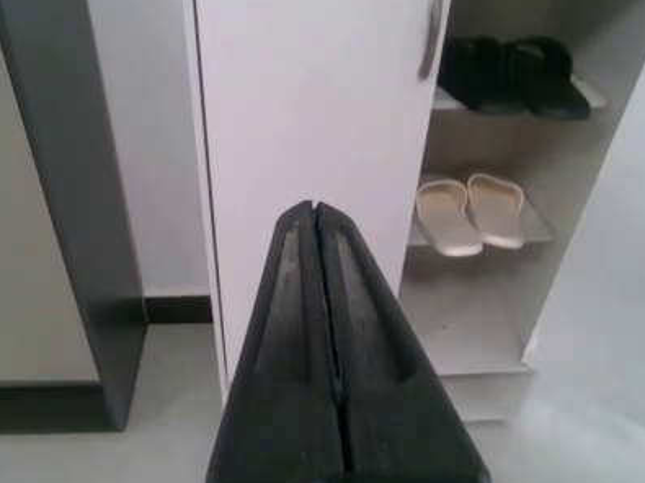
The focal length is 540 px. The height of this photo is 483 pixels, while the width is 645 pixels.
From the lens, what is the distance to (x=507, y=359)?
88.6 cm

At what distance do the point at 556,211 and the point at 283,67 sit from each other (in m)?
0.45

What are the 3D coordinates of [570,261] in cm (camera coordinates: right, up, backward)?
(31.5, -2.6, -73.5)

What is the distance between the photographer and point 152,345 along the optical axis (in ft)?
3.26

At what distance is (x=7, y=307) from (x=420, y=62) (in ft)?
1.92

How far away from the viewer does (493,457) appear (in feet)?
2.96

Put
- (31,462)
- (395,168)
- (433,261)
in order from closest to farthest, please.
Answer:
(395,168) → (31,462) → (433,261)

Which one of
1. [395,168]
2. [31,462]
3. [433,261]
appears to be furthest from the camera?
[433,261]

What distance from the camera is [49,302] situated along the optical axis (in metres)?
0.68

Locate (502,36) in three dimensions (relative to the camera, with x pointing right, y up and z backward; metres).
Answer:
(0.254, 0.294, -0.815)

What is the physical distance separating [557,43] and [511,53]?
0.169ft

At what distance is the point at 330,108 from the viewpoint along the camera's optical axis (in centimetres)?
56.9

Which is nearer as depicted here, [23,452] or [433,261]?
[23,452]

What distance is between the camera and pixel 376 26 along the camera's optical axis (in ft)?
1.73

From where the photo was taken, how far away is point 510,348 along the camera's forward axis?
35.46 inches

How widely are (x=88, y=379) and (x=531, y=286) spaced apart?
2.197 ft

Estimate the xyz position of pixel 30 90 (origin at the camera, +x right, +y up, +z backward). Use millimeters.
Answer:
(-296, 153, -525)

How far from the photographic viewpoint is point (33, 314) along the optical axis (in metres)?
0.69

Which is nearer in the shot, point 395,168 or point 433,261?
point 395,168

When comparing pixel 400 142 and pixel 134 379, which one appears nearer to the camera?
pixel 400 142

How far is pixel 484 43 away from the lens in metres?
0.72

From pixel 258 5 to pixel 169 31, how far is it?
1.010ft

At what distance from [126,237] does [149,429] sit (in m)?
0.32
